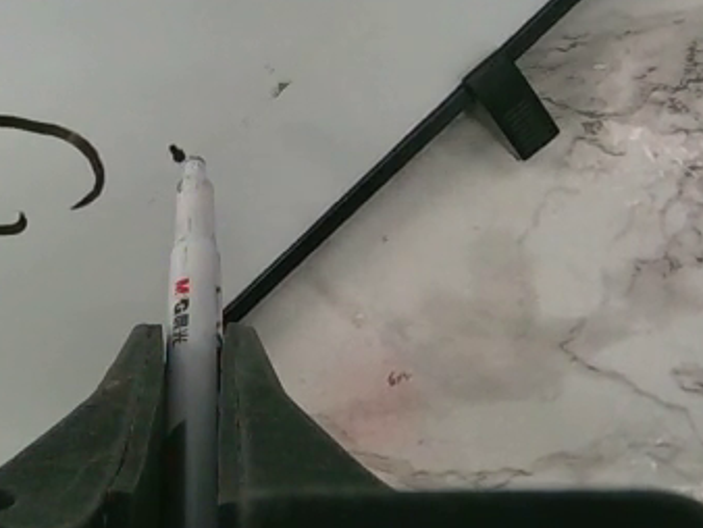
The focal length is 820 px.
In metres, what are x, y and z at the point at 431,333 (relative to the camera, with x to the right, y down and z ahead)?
(0.024, 0.022, 0.264)

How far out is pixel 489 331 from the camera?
26.1 cm

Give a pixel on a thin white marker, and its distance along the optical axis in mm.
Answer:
[194,281], 153 mm

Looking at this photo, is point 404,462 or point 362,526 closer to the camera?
point 362,526

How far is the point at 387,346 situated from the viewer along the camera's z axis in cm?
26.6

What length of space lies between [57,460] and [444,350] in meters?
0.19

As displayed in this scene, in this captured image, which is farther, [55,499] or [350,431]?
[350,431]

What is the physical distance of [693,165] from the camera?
25.1 centimetres

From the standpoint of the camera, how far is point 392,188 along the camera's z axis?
26.6cm

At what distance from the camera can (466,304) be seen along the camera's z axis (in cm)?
26.2

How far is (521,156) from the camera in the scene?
25.2 centimetres

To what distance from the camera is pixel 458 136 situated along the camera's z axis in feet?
0.86

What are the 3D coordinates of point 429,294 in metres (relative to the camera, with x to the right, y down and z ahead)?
(0.024, 0.009, 0.264)

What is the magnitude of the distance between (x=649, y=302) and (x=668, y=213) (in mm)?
27

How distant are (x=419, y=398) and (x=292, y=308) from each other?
1.95 inches

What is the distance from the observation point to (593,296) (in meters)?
0.26

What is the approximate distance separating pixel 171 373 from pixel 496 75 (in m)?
0.15

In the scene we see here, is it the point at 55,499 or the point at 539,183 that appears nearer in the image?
the point at 55,499
